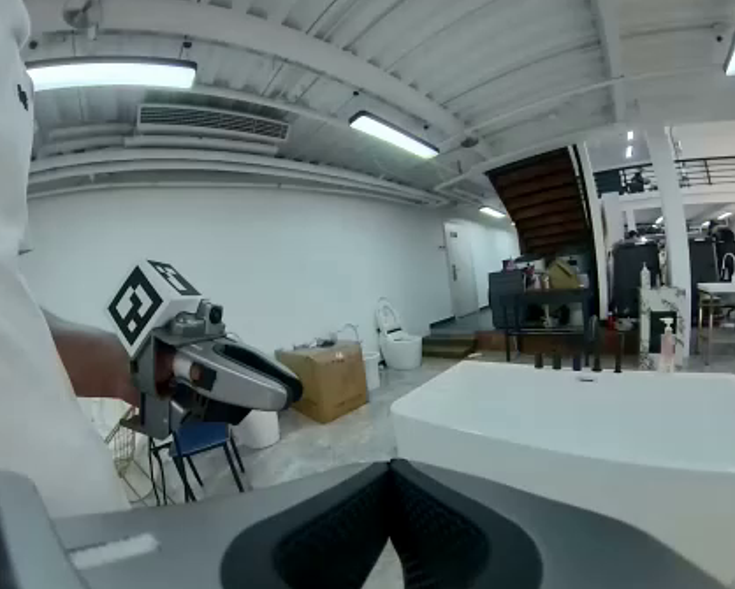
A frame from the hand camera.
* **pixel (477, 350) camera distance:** 11.8 ft
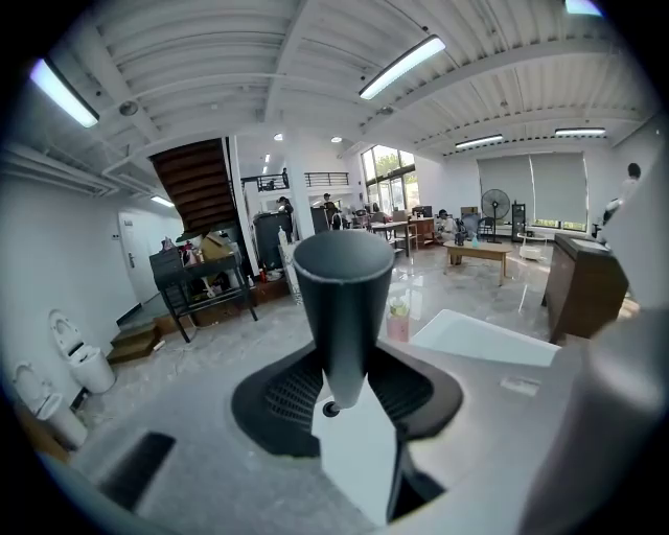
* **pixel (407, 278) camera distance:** 7.6 ft
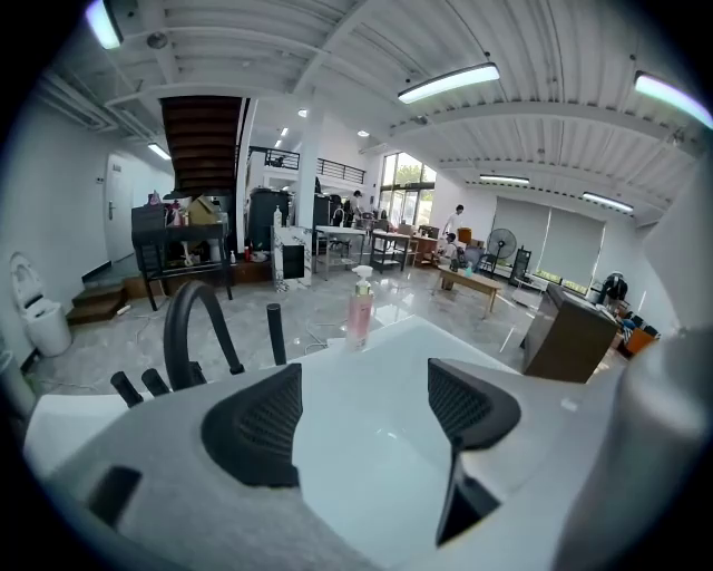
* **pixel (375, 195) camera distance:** 19.8 ft
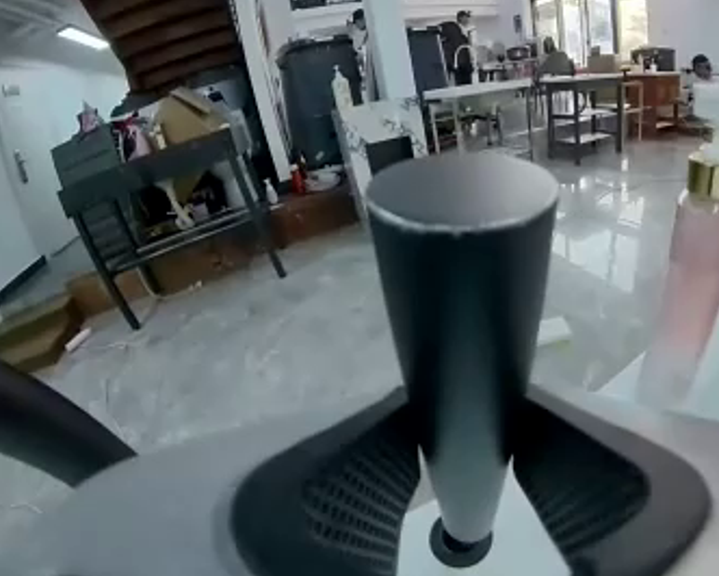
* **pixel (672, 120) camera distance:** 7.9 ft
